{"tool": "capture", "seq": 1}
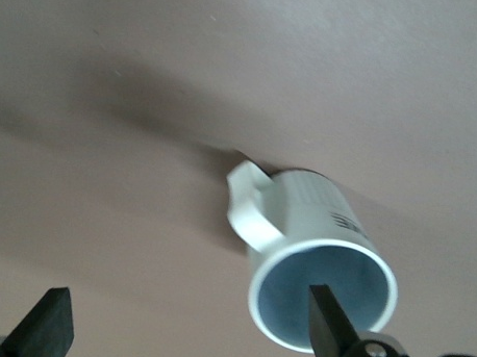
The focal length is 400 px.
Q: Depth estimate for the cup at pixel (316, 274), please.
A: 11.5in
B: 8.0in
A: A: 11.5in
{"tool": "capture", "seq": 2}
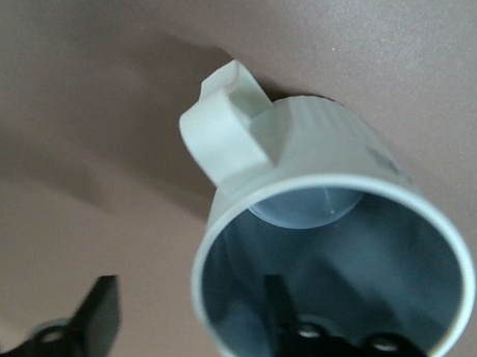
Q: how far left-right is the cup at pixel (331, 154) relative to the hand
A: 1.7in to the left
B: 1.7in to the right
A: B: 1.7in to the right
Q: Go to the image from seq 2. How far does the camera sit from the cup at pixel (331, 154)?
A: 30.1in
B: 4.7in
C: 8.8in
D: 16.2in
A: B: 4.7in
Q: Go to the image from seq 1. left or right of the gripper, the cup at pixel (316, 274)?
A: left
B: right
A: B: right
